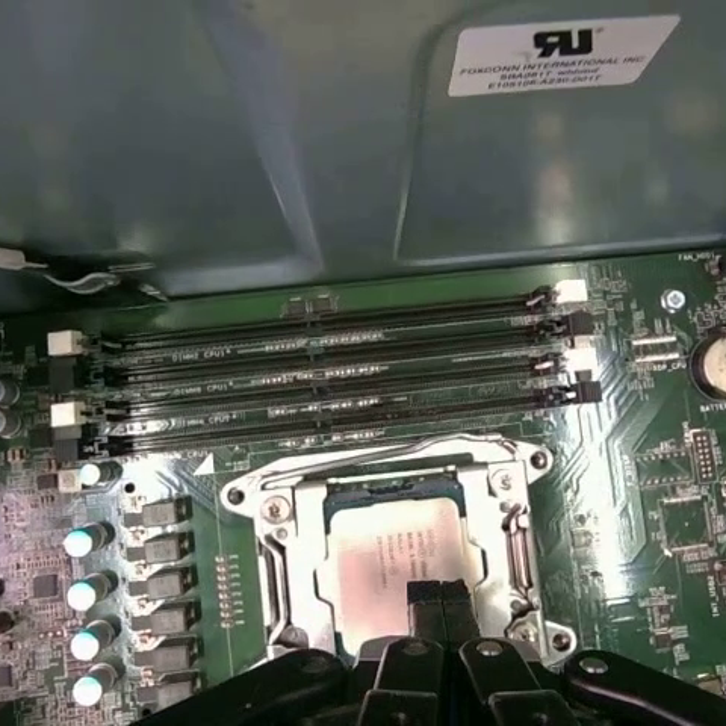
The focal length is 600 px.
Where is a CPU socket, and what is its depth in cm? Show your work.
Pixel: (362, 522)
Edges: (261, 581), (532, 544)
Size in pixels = √((532 - 261)² + (581 - 544)²) = 274 px
Physical size ≈ 8.2 cm
Depth = focal length · physical size / size in pixels = 600 · 8.2 / 274 = 18.0 cm
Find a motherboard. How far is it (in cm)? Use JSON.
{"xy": [626, 400], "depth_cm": 19.3}
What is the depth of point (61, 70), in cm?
8.1
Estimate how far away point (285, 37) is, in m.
0.076
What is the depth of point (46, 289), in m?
0.169
